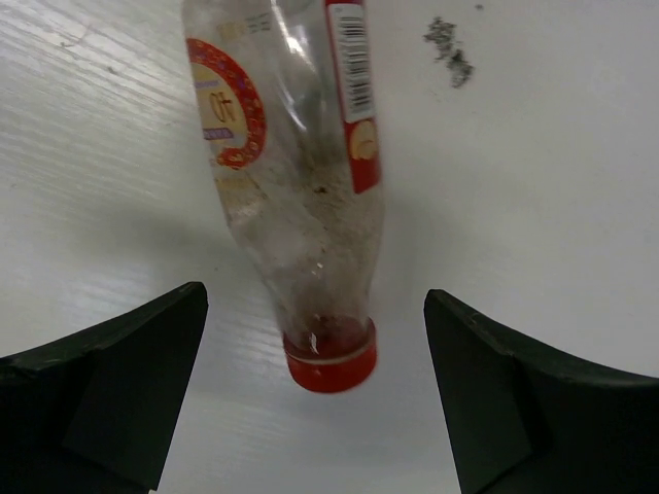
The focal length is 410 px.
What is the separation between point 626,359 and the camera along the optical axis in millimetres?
259

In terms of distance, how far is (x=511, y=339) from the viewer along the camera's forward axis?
0.094 m

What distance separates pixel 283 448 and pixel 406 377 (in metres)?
0.074

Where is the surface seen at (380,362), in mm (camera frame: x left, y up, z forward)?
(-26, -58, 210)

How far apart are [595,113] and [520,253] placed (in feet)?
0.256

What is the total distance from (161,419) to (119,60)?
0.123 metres

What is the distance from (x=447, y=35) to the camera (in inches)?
6.72

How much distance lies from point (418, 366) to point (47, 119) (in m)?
0.199

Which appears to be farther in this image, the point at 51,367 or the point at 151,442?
the point at 151,442

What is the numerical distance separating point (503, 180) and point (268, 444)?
0.178 meters

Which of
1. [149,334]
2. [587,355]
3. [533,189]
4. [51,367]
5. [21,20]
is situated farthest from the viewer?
[587,355]

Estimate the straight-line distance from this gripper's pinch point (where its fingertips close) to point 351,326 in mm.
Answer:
23

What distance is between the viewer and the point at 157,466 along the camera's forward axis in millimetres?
111

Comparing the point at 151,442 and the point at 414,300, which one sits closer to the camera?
the point at 151,442

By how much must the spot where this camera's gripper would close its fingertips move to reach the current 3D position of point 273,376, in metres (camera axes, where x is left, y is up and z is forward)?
(0.021, -0.044, 0.047)

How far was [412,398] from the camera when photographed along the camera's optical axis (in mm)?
223

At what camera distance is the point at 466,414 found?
0.340 ft

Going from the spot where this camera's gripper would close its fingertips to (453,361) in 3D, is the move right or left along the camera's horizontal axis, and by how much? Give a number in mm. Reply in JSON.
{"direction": "right", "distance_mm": 41}

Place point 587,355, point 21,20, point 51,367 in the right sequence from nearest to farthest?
point 51,367 < point 21,20 < point 587,355

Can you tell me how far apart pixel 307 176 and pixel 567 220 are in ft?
0.514

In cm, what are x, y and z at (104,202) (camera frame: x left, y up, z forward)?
(8.7, 1.9, 15.5)

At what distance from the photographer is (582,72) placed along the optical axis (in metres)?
0.191

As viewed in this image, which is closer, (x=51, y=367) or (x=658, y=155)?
(x=51, y=367)

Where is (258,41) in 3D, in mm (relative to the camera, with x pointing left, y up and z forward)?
(21, 62, 118)

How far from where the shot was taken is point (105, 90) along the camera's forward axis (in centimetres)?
14.5

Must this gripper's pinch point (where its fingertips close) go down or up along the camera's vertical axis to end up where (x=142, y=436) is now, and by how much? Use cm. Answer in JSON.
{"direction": "down", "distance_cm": 3.1}

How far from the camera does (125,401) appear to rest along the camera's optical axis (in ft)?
0.304
